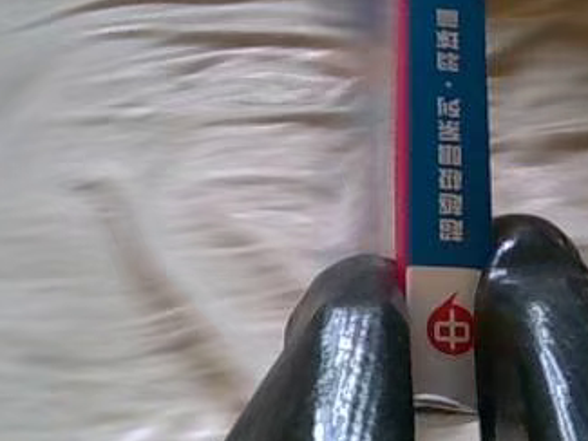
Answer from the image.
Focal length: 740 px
1. Compare the depth of the surface at (531,129) and the surface at (239,55); which is closer to the camera?
surface at (531,129)
2. Compare the depth of the surface at (143,418) and the surface at (26,235); which is closer to the camera?
surface at (143,418)
3. Work out how far the surface at (42,273) is from the camera's viewpoint. (in mm) Digits only.
516
